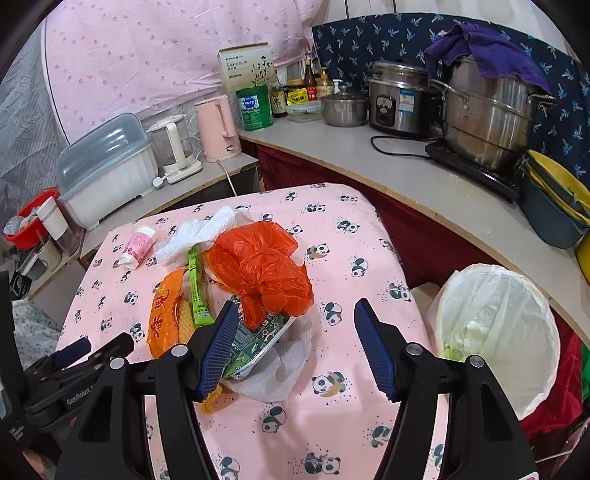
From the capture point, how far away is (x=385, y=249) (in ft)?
1.093

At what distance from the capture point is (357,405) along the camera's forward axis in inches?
7.45

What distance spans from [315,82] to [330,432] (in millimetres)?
1241

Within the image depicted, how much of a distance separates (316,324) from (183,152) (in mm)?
700

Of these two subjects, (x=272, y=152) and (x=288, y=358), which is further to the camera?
(x=272, y=152)

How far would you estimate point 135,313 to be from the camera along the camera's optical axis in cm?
30.0

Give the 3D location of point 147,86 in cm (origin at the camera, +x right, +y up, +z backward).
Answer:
(-58.5, 63.5, -57.9)

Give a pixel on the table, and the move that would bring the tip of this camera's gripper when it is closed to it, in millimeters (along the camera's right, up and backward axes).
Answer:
[332,424], offset (35, -142, -50)

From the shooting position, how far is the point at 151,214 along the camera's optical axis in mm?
587

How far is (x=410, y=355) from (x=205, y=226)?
0.975ft

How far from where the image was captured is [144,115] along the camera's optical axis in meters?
0.650

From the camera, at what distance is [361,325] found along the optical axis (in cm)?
10.6

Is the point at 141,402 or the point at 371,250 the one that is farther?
the point at 371,250

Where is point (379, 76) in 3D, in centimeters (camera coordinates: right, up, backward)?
(27.1, 55.9, -55.6)

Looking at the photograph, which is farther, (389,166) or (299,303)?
(389,166)

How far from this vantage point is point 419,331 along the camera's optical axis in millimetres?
236

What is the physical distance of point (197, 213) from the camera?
485 mm

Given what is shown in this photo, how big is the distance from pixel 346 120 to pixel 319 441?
0.880 metres
